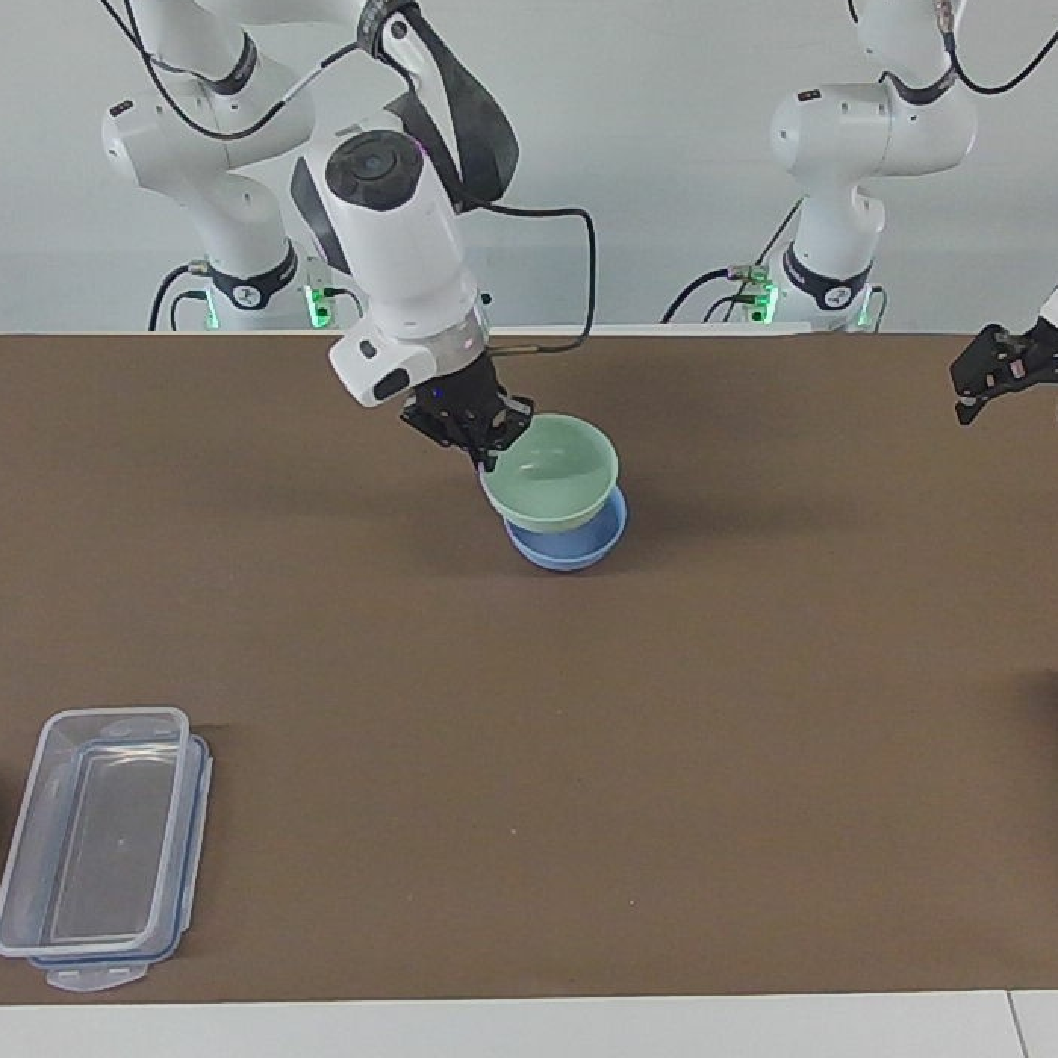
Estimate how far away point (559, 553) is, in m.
1.041
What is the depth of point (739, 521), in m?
1.078
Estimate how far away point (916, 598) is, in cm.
101.6
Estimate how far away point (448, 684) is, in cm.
95.2
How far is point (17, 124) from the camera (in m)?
1.625
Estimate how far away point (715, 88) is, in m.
1.631
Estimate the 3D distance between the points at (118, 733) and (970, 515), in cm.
95.4
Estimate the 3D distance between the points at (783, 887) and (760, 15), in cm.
136.0
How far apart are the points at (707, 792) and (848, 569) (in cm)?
31.4
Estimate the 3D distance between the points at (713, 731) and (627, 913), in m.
0.196
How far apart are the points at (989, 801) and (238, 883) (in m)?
0.705
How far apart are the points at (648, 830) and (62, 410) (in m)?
0.860
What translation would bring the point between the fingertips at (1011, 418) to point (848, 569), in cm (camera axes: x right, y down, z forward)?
-5.8, 14.4, 24.8
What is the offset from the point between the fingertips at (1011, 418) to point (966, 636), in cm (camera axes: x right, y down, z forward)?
5.2, 21.3, 20.0
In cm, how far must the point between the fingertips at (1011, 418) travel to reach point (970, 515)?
31.8
